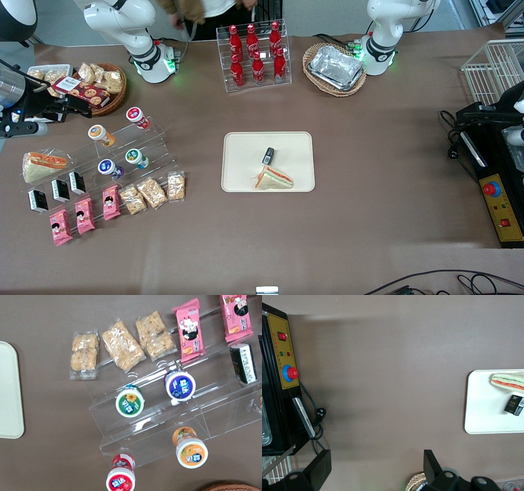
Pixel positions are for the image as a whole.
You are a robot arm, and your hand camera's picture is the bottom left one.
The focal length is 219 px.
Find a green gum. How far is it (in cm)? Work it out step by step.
Pixel: (129, 403)
Edges: (118, 412), (141, 393)
Size in pixels = √((141 − 118)² + (412 − 393)²) = 30 px
Real size ≈ 5.8 cm
Distance = focal length × real size / size in pixels = 219 × 5.8 / 30 = 42.3 cm
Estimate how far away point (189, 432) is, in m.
0.428
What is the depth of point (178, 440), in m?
0.425
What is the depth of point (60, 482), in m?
0.681
